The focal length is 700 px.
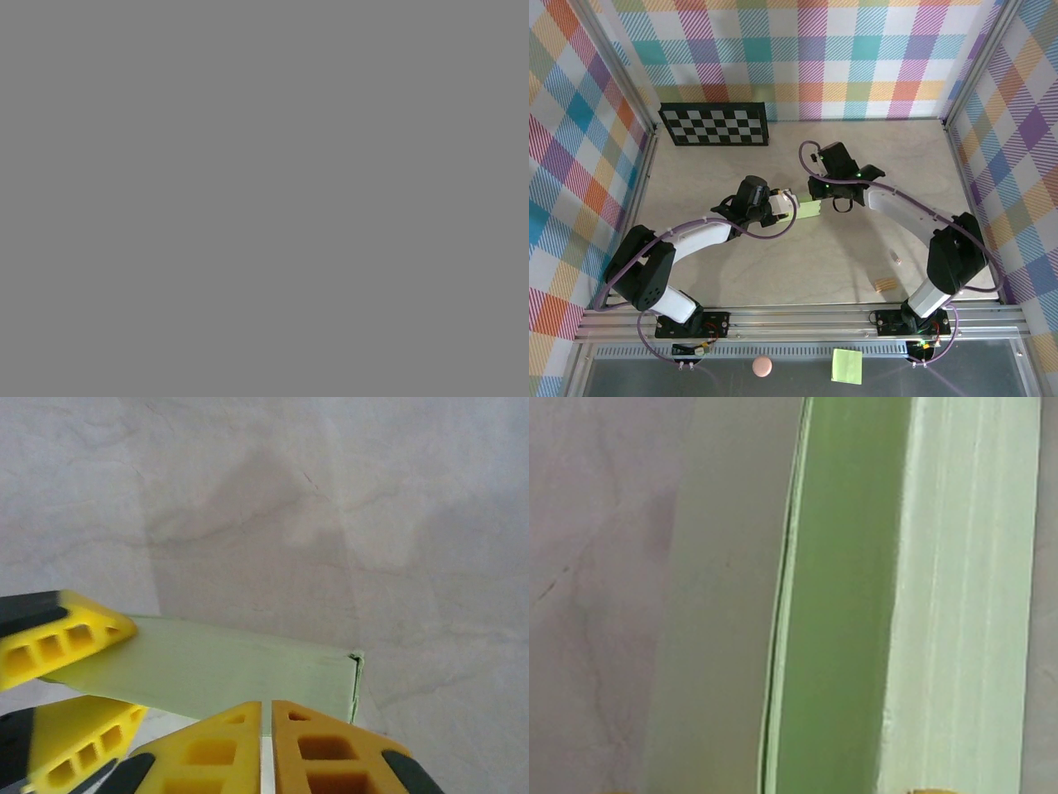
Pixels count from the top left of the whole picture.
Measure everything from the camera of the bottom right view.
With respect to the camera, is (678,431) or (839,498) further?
(678,431)

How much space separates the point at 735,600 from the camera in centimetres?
8.4

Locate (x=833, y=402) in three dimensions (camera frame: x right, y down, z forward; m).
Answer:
(0.005, -0.023, 0.084)

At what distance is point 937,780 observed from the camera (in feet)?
0.319

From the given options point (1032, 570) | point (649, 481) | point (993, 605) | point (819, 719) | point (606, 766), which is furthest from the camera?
point (649, 481)

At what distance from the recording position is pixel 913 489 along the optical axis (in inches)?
3.24

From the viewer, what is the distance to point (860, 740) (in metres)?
0.076

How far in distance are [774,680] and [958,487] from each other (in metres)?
0.046

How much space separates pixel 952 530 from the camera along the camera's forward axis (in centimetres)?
10.1

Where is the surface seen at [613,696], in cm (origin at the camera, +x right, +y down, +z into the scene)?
(-6.0, 3.3, 23.2)

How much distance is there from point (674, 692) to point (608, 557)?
0.169 metres

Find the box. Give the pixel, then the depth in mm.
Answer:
(847,585), 79 mm

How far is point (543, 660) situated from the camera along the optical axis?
25.0cm

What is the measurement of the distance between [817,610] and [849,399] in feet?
0.085

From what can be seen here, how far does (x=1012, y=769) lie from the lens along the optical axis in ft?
0.520

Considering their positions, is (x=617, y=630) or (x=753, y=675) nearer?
(x=753, y=675)

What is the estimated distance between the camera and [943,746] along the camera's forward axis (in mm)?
99
